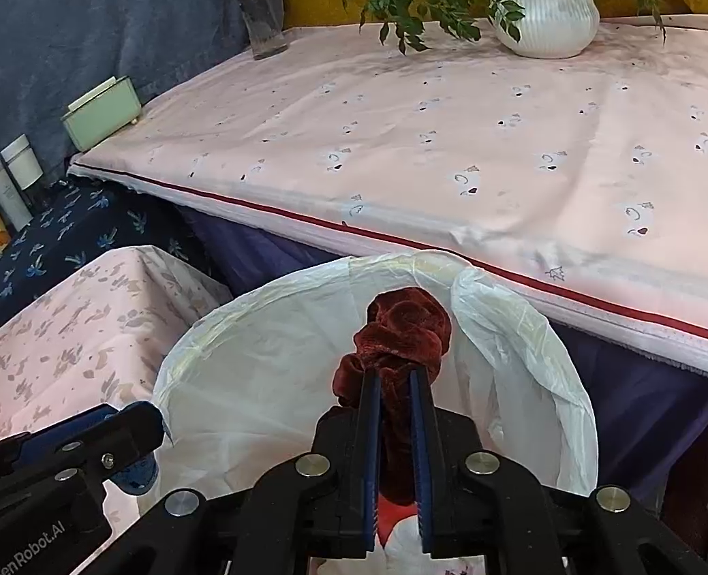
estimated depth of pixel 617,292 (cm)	18.9
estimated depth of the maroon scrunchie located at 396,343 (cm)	12.9
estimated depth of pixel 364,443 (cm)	8.8
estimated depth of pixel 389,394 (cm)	11.4
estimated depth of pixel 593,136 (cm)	29.7
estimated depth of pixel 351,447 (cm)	8.9
